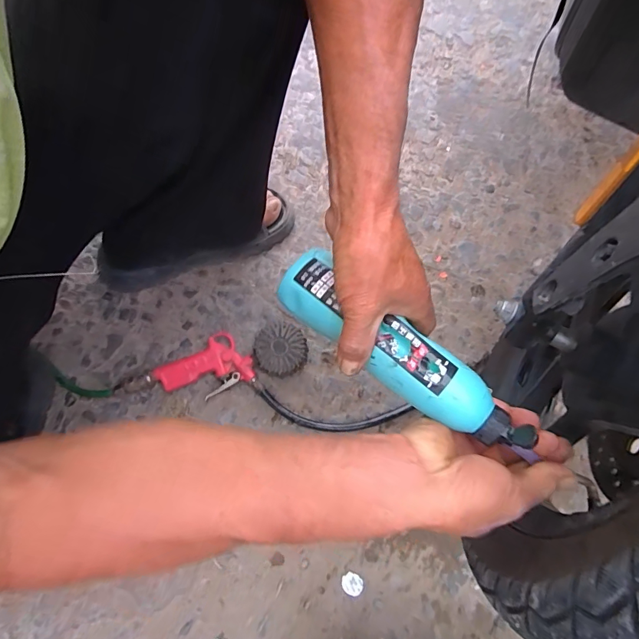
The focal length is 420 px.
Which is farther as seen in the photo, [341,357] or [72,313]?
[72,313]

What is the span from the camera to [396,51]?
0.788 feet

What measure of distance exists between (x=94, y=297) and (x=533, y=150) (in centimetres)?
74.6

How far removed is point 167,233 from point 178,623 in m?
0.44

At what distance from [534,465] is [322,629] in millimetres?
335

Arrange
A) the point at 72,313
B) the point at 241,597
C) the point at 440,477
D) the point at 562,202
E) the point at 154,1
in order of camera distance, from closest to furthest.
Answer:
the point at 440,477, the point at 154,1, the point at 241,597, the point at 72,313, the point at 562,202

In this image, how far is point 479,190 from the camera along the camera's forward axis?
0.68 metres

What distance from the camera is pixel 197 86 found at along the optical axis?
0.35 m

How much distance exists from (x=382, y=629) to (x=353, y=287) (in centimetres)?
41.7

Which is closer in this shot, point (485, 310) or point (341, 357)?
point (341, 357)

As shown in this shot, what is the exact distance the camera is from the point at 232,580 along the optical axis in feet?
1.61

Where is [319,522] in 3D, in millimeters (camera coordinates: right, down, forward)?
(0, 125, 266)

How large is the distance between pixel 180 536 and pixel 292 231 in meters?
0.47

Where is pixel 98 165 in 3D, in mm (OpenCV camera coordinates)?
(-208, -145, 384)

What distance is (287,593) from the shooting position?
49.2 centimetres

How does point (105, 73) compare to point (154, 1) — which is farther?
point (105, 73)

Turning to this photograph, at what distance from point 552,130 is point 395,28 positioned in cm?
63.6

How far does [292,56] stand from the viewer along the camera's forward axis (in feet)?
1.04

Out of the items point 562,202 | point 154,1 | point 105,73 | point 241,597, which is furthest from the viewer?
point 562,202

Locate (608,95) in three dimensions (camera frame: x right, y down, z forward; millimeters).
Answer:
(330, -258, 472)

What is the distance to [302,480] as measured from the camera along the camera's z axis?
0.876 feet

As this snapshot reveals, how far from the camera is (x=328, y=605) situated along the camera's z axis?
48.9 centimetres

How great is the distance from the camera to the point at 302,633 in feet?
1.58
